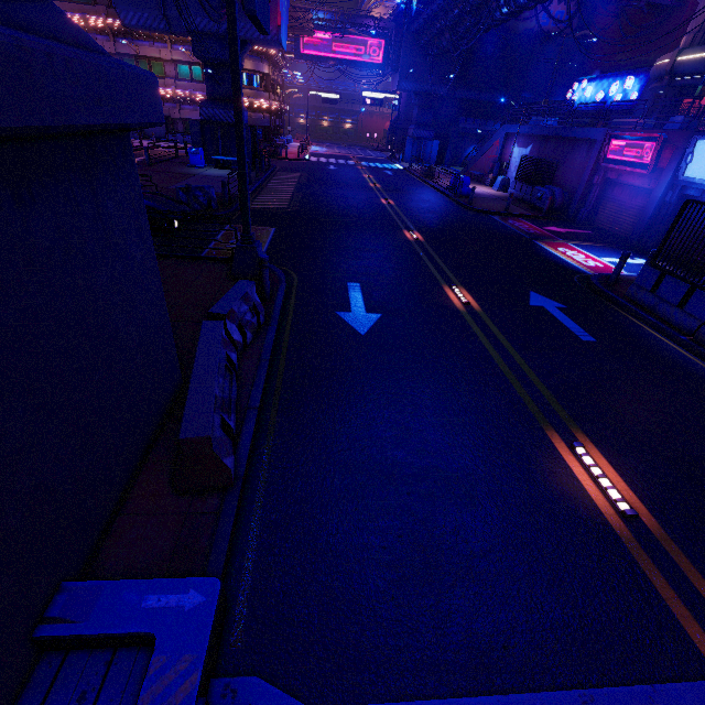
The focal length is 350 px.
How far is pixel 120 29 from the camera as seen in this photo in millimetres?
32281

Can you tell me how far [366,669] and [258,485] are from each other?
2.17 metres

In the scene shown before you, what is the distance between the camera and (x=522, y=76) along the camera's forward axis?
132ft

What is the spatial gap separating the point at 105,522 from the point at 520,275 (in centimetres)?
1270

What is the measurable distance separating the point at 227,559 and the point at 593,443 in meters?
5.52

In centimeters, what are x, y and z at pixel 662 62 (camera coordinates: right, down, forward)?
(1906, -1785, 2167)

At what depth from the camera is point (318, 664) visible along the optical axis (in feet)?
9.91

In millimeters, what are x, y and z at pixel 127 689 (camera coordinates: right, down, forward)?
(-1690, 2525, 2645)

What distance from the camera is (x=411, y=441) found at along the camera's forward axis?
5273 millimetres

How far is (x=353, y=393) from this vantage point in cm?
606

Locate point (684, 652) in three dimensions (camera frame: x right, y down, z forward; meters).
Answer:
(3.15, 2.85, 3.34)

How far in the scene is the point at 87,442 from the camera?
3242 mm

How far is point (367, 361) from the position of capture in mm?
6910

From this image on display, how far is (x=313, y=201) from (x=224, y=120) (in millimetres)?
11473

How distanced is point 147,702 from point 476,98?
5432 centimetres

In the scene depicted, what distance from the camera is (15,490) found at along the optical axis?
2.47m

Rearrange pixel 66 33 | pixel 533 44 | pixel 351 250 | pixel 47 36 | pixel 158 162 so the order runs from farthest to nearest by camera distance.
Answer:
pixel 533 44
pixel 158 162
pixel 351 250
pixel 66 33
pixel 47 36

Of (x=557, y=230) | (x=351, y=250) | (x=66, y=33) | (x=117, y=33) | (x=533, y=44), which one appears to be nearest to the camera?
(x=66, y=33)

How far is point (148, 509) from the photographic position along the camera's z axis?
3818 mm

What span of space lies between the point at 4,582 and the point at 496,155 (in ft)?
123

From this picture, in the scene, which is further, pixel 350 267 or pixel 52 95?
pixel 350 267

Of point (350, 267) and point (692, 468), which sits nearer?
point (692, 468)

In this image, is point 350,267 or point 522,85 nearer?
point 350,267
